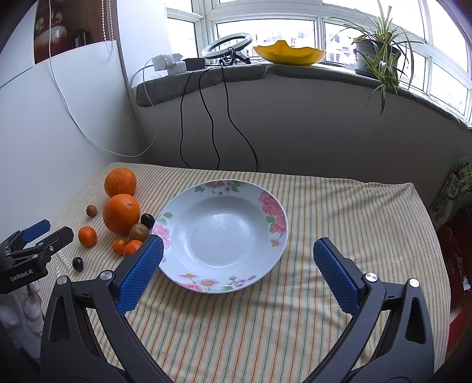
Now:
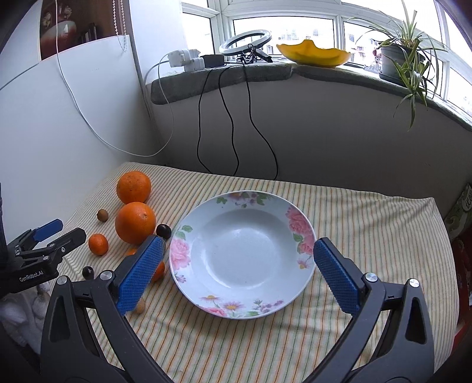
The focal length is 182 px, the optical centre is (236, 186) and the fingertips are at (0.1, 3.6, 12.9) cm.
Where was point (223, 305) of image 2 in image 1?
[199, 282]
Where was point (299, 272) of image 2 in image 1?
[272, 250]
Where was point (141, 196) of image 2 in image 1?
[127, 191]
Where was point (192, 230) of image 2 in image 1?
[172, 216]
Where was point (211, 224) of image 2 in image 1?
[190, 210]
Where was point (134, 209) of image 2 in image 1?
[120, 200]
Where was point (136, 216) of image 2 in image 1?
[121, 206]
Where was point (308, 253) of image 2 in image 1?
[280, 232]
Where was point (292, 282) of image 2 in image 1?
[264, 258]
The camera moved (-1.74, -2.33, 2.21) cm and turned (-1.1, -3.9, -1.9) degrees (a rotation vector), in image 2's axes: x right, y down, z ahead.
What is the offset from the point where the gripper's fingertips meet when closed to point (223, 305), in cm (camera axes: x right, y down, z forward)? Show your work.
Same point in image 1: (199, 282)
Lens distortion: too large to triangulate
Estimated depth ~ 15.6 cm
Right of the camera ~ -1.4 cm
Down from the camera ~ 12.2 cm
Offset = (right, down, depth) - fingertips = (-1.4, 12.2, 15.6) - (0.1, 3.6, 12.9) = (-1.5, 8.6, 2.7) cm
Is that point where the fingertips would close? no
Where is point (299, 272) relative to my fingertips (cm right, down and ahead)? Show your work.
Same point in image 1: (272, 250)
Lens distortion: too large to triangulate
Estimated depth ~ 17.4 cm
Right of the camera ~ 6.9 cm
Down from the camera ~ 9.5 cm
Offset = (right, down, depth) - fingertips = (6.9, 9.5, 17.4) - (0.1, 3.6, 12.9) = (6.8, 5.9, 4.5) cm
Is that point where the fingertips would close? no
